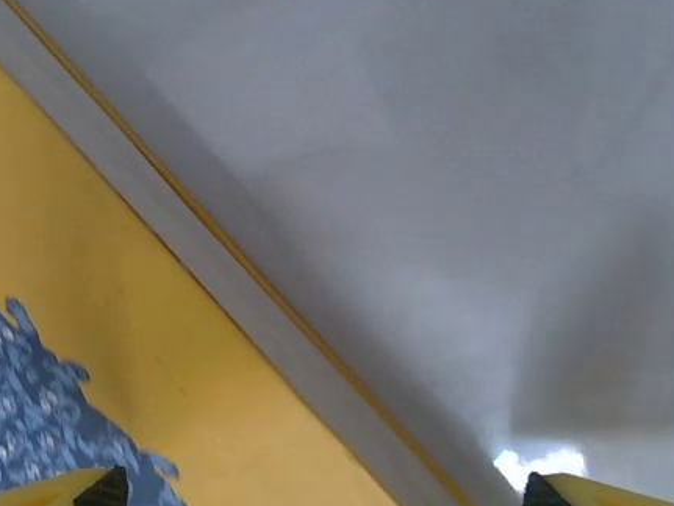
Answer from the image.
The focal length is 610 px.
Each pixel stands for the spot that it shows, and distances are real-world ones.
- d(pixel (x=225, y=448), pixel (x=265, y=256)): 3 centimetres
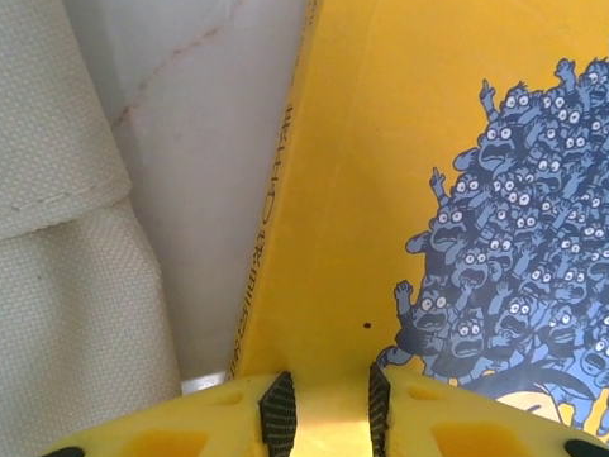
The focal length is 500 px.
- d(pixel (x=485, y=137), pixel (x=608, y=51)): 3 centimetres
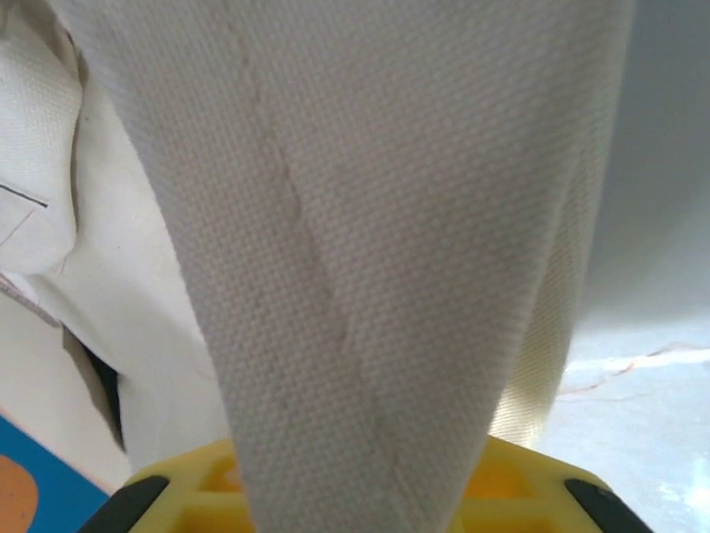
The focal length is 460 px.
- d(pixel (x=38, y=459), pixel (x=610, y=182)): 75 centimetres
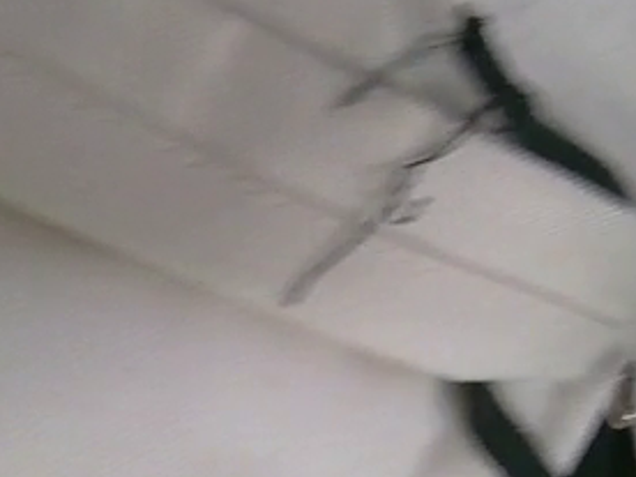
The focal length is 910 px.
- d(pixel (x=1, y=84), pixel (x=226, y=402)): 6 centimetres
